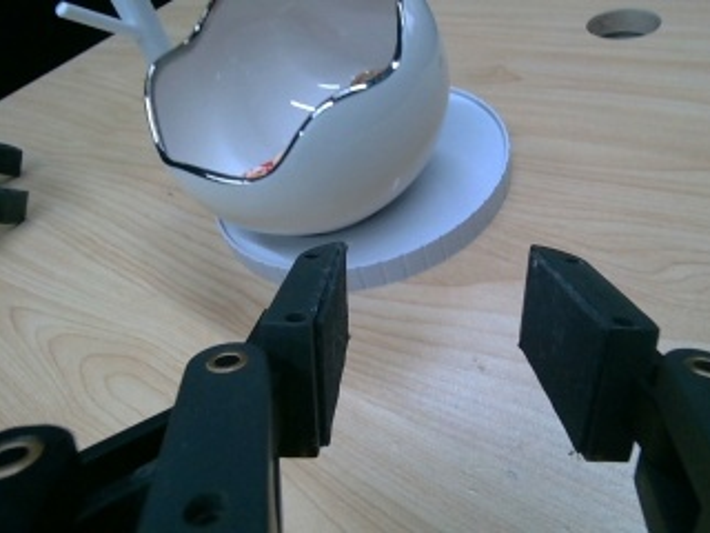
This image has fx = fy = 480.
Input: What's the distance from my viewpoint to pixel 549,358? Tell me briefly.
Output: Depth: 9.0 cm.
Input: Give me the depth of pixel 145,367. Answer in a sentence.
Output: The depth is 23.0 cm.
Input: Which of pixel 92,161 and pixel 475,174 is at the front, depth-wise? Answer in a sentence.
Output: Pixel 475,174 is the nearer one.
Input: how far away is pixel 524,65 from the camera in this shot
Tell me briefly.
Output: 32.5 cm from the camera.
